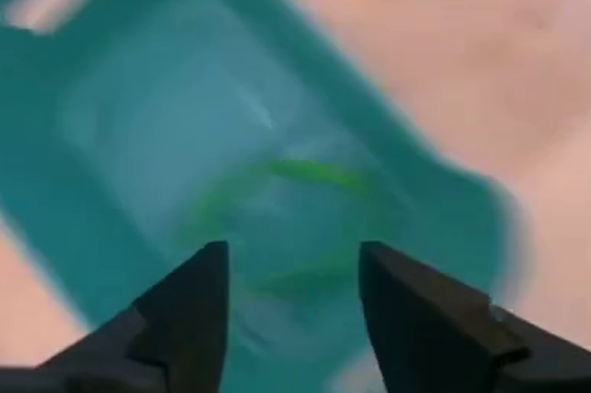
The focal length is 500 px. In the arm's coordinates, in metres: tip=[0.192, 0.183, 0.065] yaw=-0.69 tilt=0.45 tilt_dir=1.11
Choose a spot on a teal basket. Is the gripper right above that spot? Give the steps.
Teal basket: pixel (172, 127)
Where the gripper would land: (298, 255)
Gap right in the image ≈ -0.046 m
Gap up in the image ≈ 0.048 m
Image right, in the arm's axes = (cos(yaw), sin(yaw)) = (cos(-0.69), sin(-0.69)) = (0.771, -0.637)
Image up, in the arm's axes = (-sin(yaw), cos(yaw)) = (0.637, 0.771)
Move = gap right × image right + gap up × image up = -0.046 × (0.771, -0.637) + 0.048 × (0.637, 0.771) = (-0.005, 0.066) m
New position = tip + move = (0.192, 0.183) + (-0.005, 0.066) = (0.187, 0.249) m
Length of the move = √((-0.005)² + 0.066²) = 0.066 m
Lined up (within 0.02 m)? 0.066 ≥ 0.02, so no
